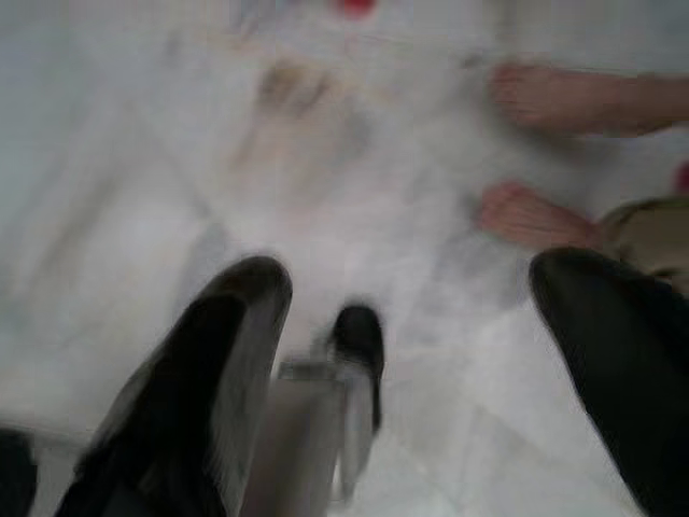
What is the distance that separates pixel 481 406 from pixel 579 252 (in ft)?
1.985

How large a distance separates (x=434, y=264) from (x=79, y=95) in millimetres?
717

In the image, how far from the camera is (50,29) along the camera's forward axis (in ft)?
2.783

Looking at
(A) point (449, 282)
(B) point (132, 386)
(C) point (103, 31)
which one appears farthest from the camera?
(C) point (103, 31)

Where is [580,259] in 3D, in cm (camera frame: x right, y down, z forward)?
(4.8, 0.1, 8.9)

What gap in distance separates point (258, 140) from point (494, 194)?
14.36 inches

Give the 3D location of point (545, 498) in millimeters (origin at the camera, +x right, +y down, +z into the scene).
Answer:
(287, 350, 626)

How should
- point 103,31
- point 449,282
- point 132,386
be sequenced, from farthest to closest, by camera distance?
point 103,31 > point 449,282 > point 132,386

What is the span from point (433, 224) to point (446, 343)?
0.177 metres

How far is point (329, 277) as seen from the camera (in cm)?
65.6

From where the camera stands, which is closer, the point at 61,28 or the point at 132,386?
the point at 132,386

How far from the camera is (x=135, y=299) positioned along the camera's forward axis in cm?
66.4

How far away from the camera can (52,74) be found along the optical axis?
32.80 inches

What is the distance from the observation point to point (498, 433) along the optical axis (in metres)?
0.632

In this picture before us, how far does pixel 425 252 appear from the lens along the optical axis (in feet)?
2.154

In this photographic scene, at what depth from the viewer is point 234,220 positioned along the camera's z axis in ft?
2.195

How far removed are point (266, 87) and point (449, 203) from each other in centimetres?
33.8

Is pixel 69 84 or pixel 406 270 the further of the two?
pixel 69 84

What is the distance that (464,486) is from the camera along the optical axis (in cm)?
62.7

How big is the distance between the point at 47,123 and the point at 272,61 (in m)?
0.462

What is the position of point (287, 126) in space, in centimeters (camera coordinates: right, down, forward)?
(-9.0, -19.9, 67.8)

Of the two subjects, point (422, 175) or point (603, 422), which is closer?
point (603, 422)

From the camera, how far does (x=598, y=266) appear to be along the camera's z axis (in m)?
0.083
